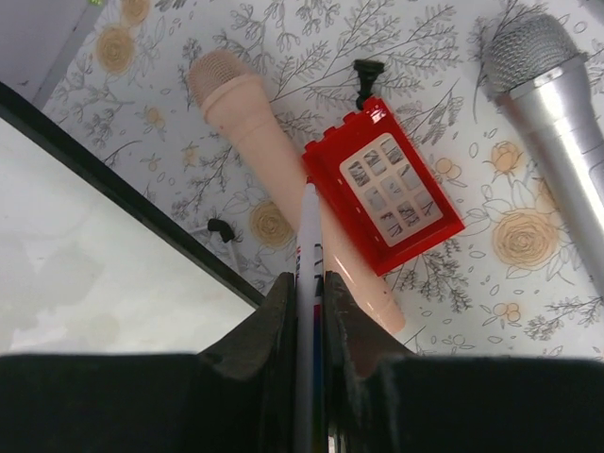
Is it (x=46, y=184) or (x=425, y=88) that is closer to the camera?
(x=46, y=184)

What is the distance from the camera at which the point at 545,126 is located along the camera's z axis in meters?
0.219

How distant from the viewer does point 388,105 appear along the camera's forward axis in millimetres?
281

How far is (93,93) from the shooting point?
36.6 cm

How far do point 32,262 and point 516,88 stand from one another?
0.241m

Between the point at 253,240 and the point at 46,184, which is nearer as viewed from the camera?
the point at 46,184

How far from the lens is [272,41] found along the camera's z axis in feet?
0.990

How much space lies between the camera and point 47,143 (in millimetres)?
104

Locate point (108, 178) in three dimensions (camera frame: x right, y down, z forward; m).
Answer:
(-0.055, -0.014, 0.118)

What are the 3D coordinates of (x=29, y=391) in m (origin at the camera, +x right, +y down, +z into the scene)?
(-0.022, 0.013, 0.033)

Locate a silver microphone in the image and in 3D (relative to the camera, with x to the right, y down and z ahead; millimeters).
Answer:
(587, 170), at (156, -31, 218)

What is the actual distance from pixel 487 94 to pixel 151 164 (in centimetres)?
27.0

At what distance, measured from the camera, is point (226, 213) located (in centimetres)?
34.0

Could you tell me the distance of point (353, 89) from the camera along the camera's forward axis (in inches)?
11.30

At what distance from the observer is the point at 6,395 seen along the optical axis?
1.28 inches

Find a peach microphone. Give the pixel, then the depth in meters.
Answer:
[258, 123], 0.280 meters

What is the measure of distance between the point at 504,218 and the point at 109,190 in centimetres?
24.2

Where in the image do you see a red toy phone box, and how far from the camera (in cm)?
(380, 184), 29.0 cm

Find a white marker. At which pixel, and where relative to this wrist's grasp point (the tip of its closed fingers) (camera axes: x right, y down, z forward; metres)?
[310, 227], offset (0.000, -0.020, -0.009)

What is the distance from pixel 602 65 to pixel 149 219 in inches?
10.48
